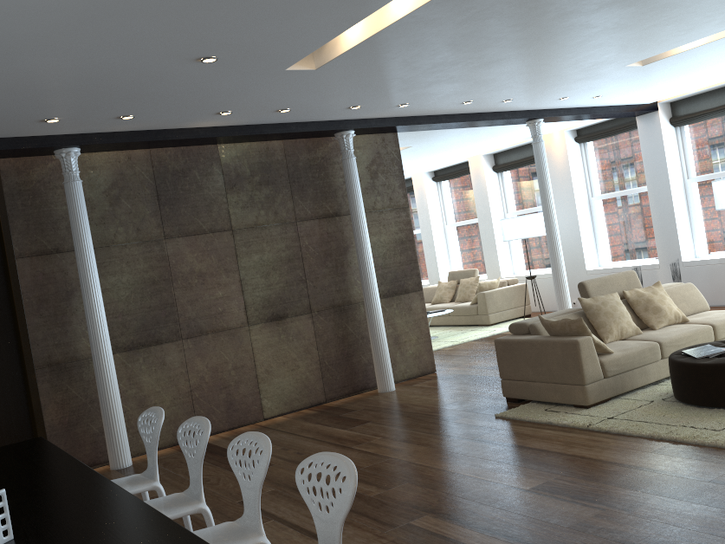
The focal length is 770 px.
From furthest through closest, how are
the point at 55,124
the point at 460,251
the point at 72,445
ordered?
the point at 460,251, the point at 72,445, the point at 55,124

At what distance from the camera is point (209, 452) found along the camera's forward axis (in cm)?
694

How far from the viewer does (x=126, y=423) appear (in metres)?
7.22

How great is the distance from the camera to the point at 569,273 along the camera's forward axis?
12998mm

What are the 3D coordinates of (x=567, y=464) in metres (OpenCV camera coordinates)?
(1.32, 1.23, 4.93)

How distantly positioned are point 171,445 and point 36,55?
13.7 ft

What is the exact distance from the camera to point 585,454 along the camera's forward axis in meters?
5.08

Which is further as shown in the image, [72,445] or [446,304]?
[446,304]

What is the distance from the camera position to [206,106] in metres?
6.50

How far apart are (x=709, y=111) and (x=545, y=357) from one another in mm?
6079

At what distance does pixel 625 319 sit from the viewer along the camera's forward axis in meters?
7.07

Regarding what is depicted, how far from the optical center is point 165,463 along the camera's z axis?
678 cm

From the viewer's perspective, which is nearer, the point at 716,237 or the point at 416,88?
the point at 416,88

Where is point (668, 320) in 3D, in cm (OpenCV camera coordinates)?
(290, 46, 730)

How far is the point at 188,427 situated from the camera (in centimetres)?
409

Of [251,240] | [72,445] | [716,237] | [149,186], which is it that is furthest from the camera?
[716,237]

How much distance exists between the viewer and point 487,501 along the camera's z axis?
4.49 meters

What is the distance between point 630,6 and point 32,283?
5.46 meters

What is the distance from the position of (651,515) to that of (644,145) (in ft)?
28.1

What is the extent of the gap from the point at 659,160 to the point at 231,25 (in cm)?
844

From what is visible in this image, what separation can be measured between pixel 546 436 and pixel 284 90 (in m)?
3.46

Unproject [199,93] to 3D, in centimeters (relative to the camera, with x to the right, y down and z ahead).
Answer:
(-128, -140, 604)
